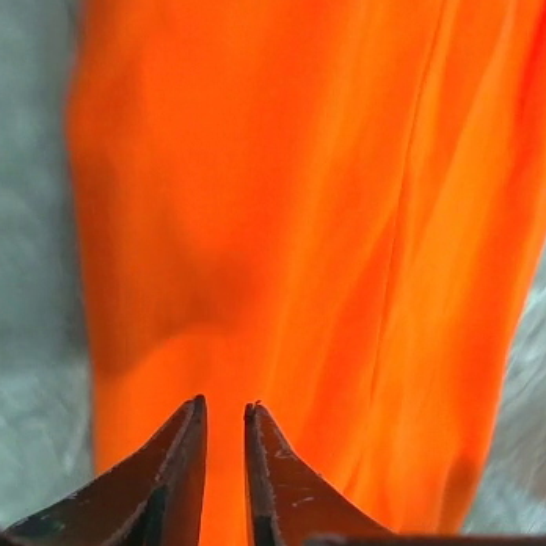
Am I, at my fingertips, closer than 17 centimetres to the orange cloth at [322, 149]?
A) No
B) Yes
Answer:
B)
